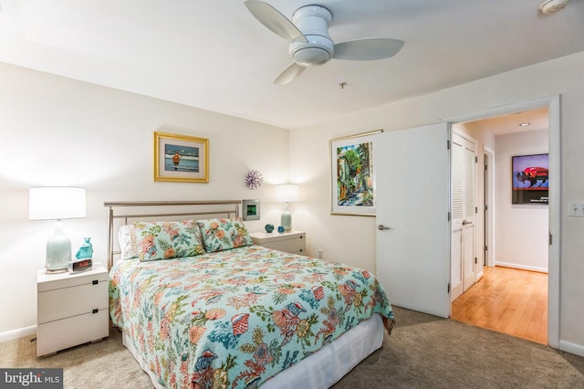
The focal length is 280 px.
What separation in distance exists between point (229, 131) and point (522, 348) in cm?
400

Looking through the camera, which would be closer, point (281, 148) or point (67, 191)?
point (67, 191)

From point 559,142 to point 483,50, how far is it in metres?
1.02

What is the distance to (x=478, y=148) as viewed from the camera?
4207 millimetres

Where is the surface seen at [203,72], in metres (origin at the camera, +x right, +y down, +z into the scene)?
(-0.84, -1.15, 2.62)

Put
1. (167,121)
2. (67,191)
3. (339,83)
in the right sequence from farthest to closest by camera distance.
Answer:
(167,121), (339,83), (67,191)

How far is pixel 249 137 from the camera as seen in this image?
4.25 metres

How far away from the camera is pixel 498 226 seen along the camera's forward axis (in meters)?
5.12

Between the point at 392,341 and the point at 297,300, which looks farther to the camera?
the point at 392,341

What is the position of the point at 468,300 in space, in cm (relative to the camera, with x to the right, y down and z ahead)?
(223, 134, 348)

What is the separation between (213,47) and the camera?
2158 mm

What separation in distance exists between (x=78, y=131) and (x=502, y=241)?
6620 mm

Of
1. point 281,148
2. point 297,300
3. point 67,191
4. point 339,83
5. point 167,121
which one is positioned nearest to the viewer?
point 297,300

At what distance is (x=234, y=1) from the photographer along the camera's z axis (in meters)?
1.65

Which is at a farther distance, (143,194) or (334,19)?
(143,194)

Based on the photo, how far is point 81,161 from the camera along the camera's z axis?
2803mm

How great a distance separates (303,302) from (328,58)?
1.60m

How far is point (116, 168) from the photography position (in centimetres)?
301

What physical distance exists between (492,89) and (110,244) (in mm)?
4186

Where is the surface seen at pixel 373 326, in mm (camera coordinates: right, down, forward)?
(678, 1095, 2293)

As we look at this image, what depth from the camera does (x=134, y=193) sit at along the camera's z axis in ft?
10.3

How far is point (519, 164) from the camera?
192 inches

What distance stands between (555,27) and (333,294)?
7.93ft
